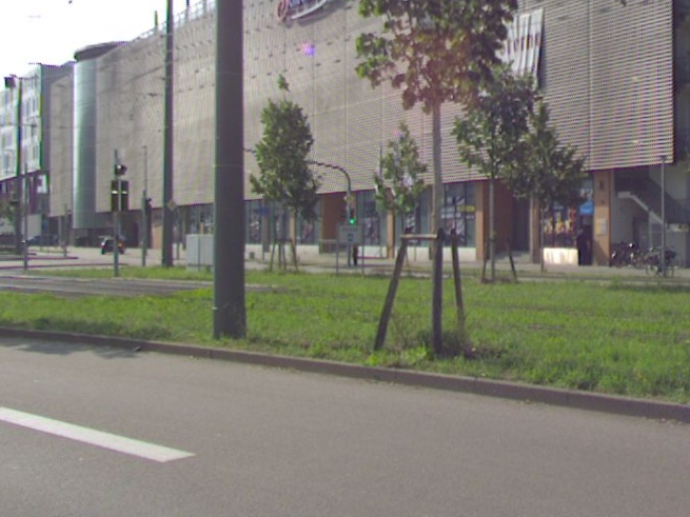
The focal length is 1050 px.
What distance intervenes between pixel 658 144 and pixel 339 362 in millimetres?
38030

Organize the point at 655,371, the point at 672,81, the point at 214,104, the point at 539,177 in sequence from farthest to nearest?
the point at 672,81, the point at 539,177, the point at 214,104, the point at 655,371

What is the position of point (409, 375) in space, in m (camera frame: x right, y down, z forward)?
(0.60, 1.02, 9.52)

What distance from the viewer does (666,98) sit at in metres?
45.4

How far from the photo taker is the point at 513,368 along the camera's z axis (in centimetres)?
991

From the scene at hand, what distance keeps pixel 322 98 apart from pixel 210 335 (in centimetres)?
6353

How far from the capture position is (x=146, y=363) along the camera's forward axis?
11865mm

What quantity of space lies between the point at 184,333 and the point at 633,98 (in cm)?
3673

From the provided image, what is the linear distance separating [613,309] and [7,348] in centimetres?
1144

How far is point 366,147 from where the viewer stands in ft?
233

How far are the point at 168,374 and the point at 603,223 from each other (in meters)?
41.7

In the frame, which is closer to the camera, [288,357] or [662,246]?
[288,357]

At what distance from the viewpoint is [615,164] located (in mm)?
48201

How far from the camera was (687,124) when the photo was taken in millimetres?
46908

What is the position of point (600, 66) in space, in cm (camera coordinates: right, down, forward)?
(1231, -890, 4883)

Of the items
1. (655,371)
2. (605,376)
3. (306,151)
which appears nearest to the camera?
(605,376)

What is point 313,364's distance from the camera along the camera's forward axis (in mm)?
10590

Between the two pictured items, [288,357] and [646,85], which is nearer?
[288,357]

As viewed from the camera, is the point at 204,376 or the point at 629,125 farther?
the point at 629,125

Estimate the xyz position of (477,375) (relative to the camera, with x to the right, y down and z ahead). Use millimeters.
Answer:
(1189, 1000, 9218)

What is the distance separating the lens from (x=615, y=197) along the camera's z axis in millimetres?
49650

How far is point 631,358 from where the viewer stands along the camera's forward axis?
435 inches

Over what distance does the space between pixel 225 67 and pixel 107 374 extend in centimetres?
406
